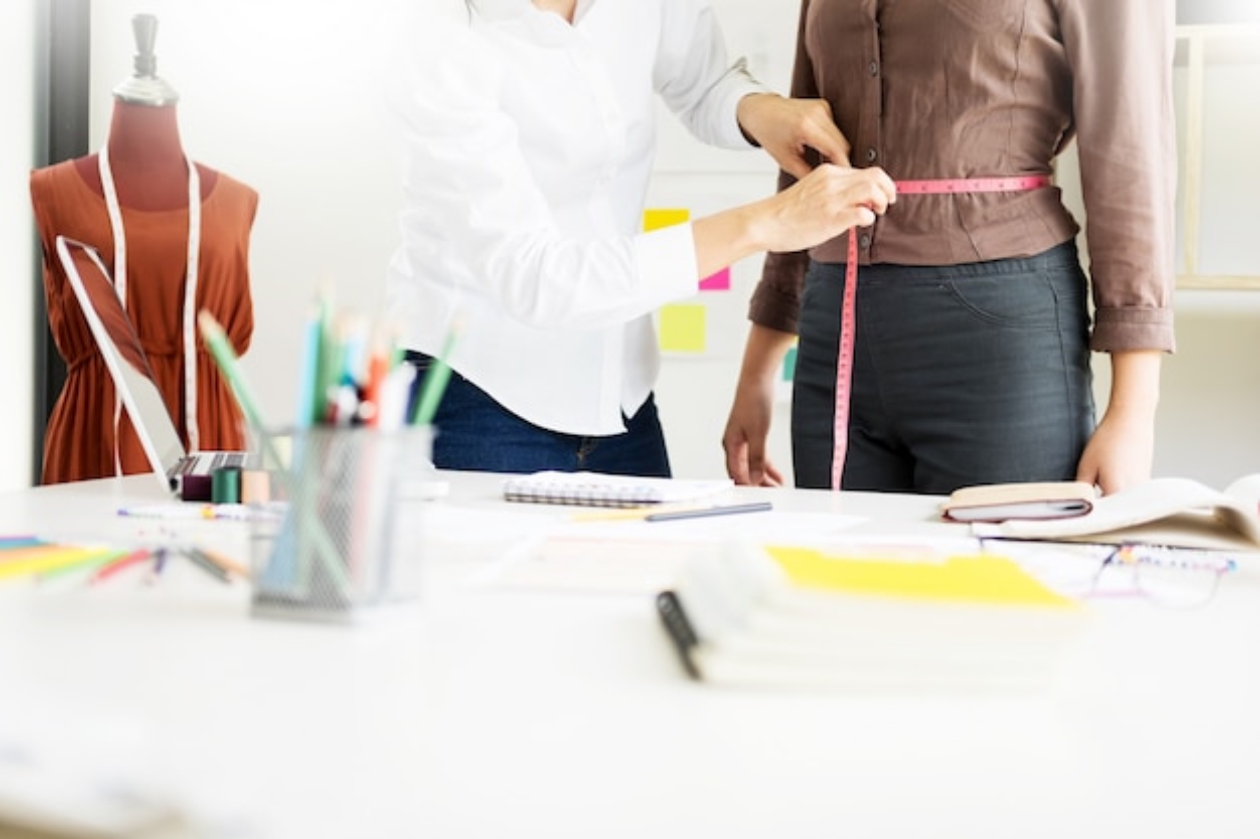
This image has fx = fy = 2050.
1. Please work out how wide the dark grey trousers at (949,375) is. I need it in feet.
1.2
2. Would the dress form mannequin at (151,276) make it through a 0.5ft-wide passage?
No.
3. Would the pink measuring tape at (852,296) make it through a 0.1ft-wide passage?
Yes.
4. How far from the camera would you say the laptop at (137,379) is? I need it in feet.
7.9
